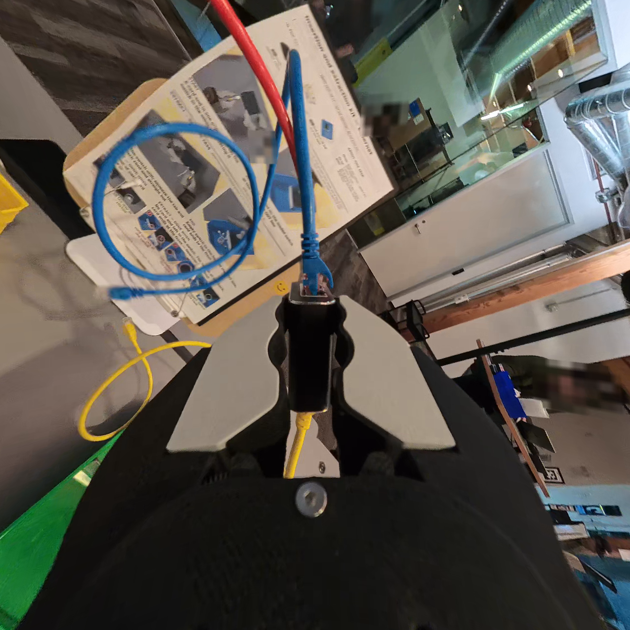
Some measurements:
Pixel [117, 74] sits 5.4 feet from the camera.
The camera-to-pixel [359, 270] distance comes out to 12.7 feet.
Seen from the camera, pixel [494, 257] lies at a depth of 11.7 feet.
